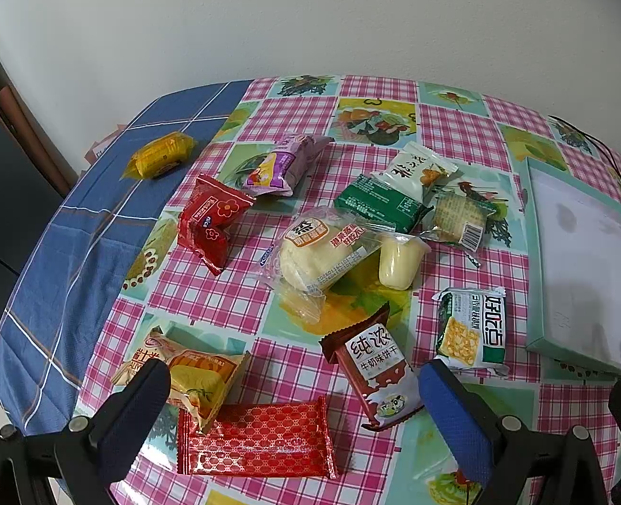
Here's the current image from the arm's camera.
- shallower of the point at 333,491 and the point at 446,379: The point at 446,379
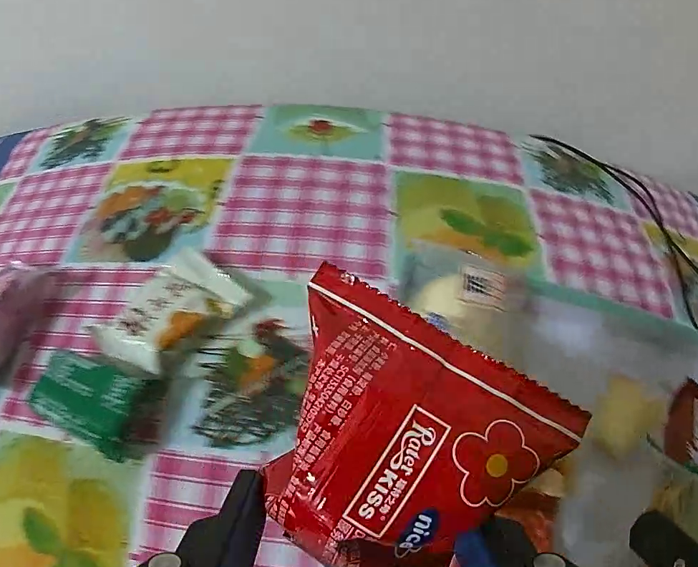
- shallower of the point at 301,208 and the point at 134,74: The point at 301,208
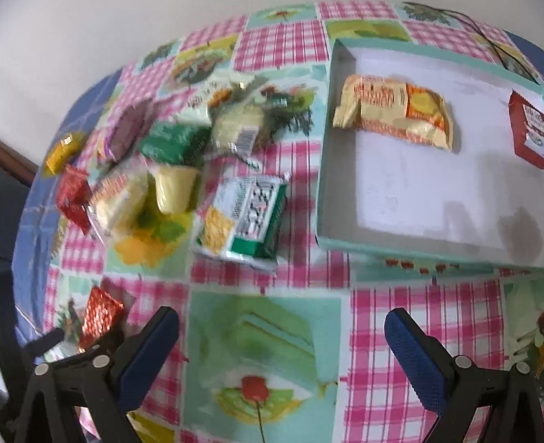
- shallower of the point at 294,81 and the point at 134,87: The point at 294,81
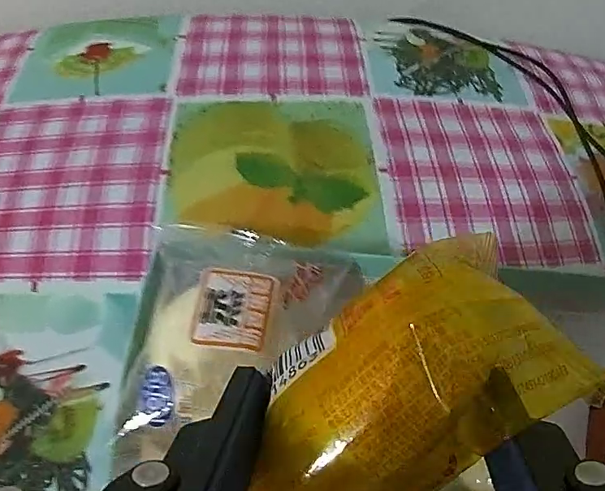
- shallower of the point at 2,176 and the point at 589,25: The point at 2,176
